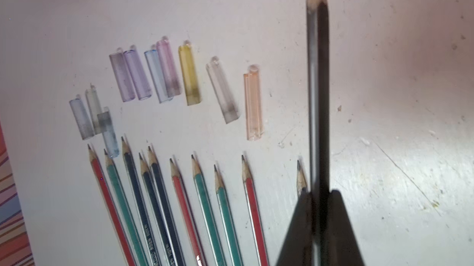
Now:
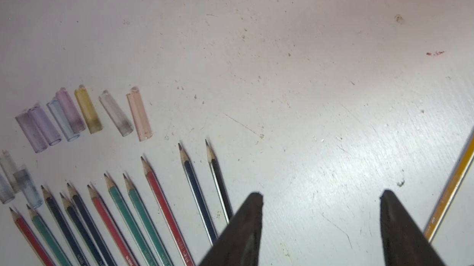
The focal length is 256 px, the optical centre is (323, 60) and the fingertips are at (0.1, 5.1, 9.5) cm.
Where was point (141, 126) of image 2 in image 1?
[251, 118]
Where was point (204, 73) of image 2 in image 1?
[363, 81]
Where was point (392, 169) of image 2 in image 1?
out of view
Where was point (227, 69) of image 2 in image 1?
[406, 88]
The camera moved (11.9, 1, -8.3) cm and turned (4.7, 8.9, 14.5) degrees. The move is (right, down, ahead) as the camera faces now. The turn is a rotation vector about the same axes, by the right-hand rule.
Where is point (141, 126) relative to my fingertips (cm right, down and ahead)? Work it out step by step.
Same point in image 1: (251, 118)
Lens distortion: small
Without the rotation = (251, 118) rotated by (-4.7, -8.9, -14.5) degrees = (225, 167)
Disparity in x = 225 - 141 = 84 px
Pixels from centre = 225 - 323 = -98 px
Depth = (focal length * move right - pixels from centre * move ahead) / disparity = (256 * 11.9 - (-98) * (-8.3)) / 84 = (3046.4 - 813.4) / 84 = 2233 / 84 = 26.6 cm
Right of the camera ~ -18.9 cm
Down from the camera ~ 6.4 cm
From the fingertips = (right, down, depth) - fingertips = (-18.9, 6.4, 26.6) - (0.1, 5.1, 9.5) = (-19.0, 1.3, 17.1) cm
Between the fingers? no
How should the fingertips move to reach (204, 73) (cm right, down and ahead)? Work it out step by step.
Same point in image 1: (363, 81)
Lens distortion: small
Without the rotation = (363, 81) rotated by (-4.7, -8.9, -14.5) degrees = (330, 96)
Disparity in x = 330 - 204 = 126 px
Pixels from centre = 330 - 323 = 7 px
Depth = (focal length * move right - pixels from centre * move ahead) / disparity = (256 * 11.9 - 7 * (-8.3)) / 126 = (3046.4 - (-58.1)) / 126 = 3104.5 / 126 = 24.6 cm
Right of the camera = (x - centre x) * depth / focal length = (204 - 323) * 24.6 / 256 = -11.4 cm
Down from the camera = (y - centre y) * depth / focal length = (73 - 60) * 24.6 / 256 = 1.2 cm
From the fingertips = (right, down, depth) - fingertips = (-11.4, 1.2, 24.6) - (0.1, 5.1, 9.5) = (-11.5, -3.9, 15.1) cm
Between the fingers? no
